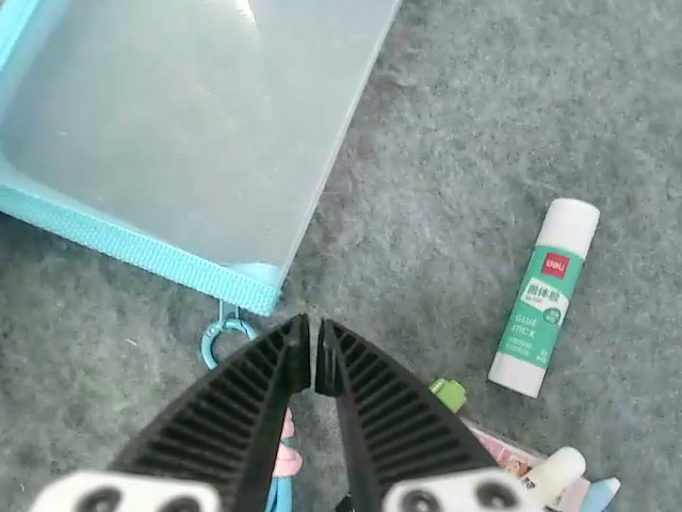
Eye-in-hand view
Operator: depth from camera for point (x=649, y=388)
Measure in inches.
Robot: 8.5 inches
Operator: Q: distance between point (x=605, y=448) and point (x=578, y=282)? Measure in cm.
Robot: 7.3 centimetres
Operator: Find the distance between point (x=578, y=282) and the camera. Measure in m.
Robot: 0.215 metres
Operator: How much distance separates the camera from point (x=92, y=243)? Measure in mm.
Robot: 161 millimetres
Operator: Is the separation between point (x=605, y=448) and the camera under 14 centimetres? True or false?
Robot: False
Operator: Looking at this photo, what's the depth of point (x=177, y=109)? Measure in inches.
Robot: 7.6 inches
